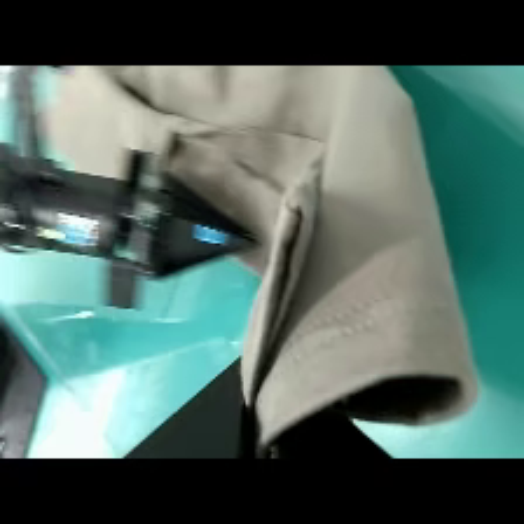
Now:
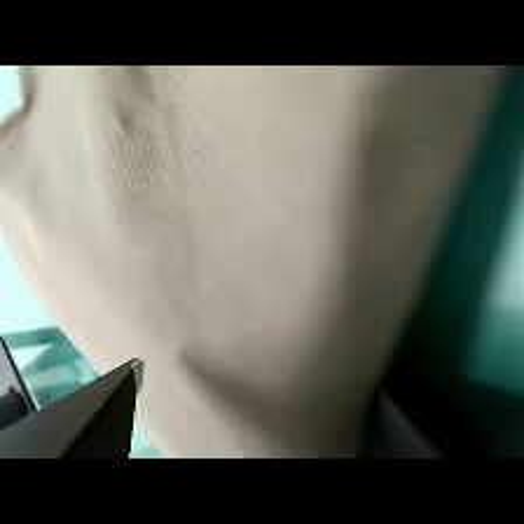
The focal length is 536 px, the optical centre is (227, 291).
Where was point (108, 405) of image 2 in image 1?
on the gripper
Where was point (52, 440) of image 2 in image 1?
on the gripper
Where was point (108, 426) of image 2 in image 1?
on the gripper
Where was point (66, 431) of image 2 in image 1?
on the gripper
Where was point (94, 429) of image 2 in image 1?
on the gripper
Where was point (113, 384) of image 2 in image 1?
on the gripper
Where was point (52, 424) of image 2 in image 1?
on the gripper
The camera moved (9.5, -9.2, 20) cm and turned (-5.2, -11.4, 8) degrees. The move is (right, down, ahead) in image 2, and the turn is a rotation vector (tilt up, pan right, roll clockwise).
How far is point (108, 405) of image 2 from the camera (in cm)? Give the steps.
Same point in image 1: it moves with the camera, so can't triangulate
Depth by eye ≈ 13.4 cm
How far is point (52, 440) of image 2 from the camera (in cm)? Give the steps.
Same point in image 1: it moves with the camera, so can't triangulate
Depth by eye ≈ 11.0 cm
